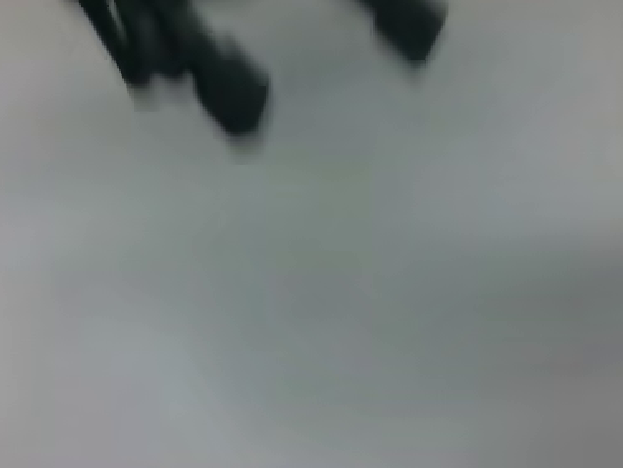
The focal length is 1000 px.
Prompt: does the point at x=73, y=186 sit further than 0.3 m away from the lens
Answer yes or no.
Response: yes

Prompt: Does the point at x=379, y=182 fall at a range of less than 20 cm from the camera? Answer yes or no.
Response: no

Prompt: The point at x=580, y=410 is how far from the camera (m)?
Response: around 0.346 m

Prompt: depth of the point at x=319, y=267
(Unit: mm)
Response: around 389 mm

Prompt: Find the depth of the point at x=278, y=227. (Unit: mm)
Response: around 402 mm

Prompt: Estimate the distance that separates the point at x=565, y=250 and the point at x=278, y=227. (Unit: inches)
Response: around 4.4 in

